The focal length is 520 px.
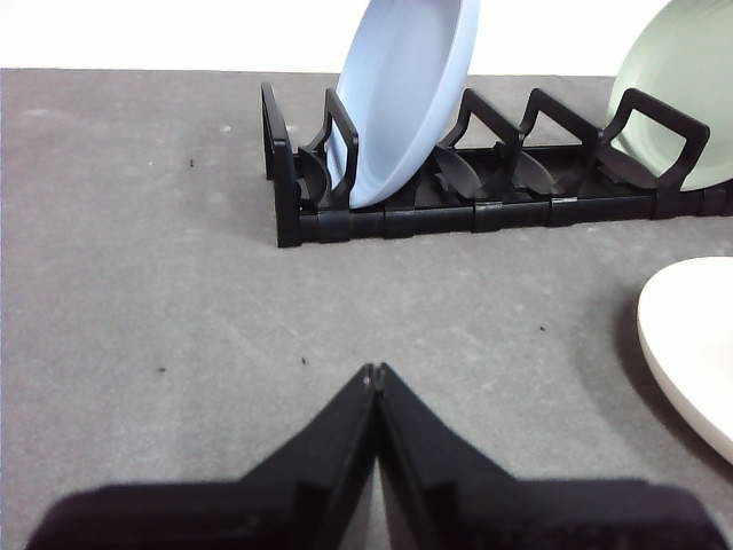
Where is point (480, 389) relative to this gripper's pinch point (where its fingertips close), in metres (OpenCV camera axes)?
(0.057, 0.034, 0.147)

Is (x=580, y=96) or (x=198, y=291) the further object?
(x=580, y=96)

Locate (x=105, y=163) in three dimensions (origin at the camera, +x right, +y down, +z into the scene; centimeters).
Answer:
(-23.1, -9.7, 45.0)

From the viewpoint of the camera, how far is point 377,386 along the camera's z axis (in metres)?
0.114

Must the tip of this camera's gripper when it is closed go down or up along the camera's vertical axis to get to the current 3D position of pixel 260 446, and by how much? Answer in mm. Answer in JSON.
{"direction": "down", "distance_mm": 52}

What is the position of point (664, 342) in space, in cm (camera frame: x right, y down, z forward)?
(16.4, 3.8, 29.6)

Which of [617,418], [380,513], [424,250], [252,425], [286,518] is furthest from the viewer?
[424,250]

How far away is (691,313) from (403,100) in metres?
0.245

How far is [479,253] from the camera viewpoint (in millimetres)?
383

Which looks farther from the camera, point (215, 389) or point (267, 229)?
point (267, 229)

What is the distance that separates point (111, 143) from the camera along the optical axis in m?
0.482

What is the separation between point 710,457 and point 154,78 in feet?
2.176

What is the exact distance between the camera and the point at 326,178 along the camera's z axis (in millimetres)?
411

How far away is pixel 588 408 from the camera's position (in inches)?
10.81

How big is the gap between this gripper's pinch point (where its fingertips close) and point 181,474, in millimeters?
141

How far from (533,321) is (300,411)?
15.7cm

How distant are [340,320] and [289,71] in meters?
0.503

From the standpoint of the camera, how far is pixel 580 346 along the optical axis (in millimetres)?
311

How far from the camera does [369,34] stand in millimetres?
437

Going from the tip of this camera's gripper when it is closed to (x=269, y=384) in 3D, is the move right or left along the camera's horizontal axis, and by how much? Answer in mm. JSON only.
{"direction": "left", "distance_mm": 55}

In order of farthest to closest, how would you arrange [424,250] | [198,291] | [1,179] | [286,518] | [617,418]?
[1,179], [424,250], [198,291], [617,418], [286,518]

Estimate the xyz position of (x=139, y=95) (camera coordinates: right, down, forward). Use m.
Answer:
(-0.264, -0.202, 0.585)

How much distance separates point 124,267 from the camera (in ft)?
1.111

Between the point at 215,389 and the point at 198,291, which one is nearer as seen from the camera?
the point at 215,389

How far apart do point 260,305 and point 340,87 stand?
0.224 m

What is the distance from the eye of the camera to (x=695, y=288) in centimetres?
33.7

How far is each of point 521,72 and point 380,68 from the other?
1.419ft
